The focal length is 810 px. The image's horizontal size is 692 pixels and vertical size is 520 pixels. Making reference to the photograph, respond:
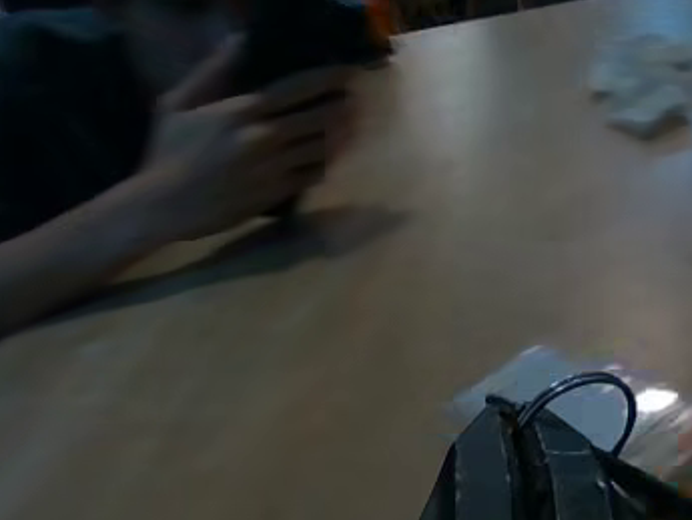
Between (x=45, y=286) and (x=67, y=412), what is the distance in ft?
0.496

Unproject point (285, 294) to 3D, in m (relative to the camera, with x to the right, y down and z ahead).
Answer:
(-0.033, 0.021, 0.475)

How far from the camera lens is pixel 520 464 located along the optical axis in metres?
0.088

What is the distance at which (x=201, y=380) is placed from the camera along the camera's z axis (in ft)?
1.343

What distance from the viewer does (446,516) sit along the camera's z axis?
0.080 m

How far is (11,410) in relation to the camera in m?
0.446

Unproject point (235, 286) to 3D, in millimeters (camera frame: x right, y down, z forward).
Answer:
(-66, 17, 509)

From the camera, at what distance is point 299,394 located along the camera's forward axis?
36.8 cm

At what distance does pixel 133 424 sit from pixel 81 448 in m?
0.025

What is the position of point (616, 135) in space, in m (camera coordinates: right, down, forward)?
(0.188, -0.087, 0.554)

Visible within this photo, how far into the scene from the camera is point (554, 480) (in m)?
0.083

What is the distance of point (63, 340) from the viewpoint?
51.5cm

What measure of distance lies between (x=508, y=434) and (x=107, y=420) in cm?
34.2

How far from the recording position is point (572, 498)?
8.0 centimetres

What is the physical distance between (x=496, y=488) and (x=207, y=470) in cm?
27.4

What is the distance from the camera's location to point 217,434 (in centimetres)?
36.0

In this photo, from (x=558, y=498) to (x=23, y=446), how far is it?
378 mm
